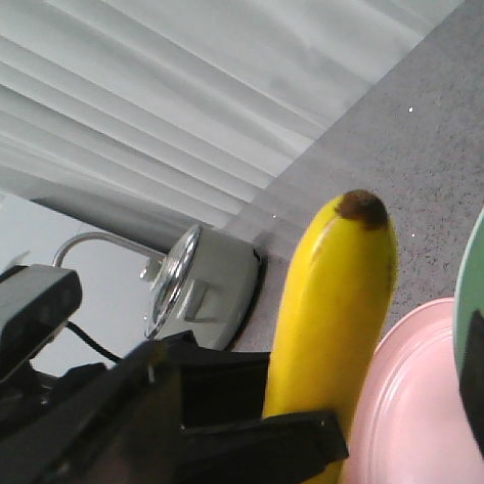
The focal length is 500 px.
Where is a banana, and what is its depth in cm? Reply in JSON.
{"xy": [341, 280], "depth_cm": 15.8}
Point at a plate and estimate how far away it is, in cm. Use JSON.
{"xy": [410, 442], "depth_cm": 38.7}
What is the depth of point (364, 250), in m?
0.151
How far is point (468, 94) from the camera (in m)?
0.547
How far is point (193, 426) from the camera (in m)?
0.241
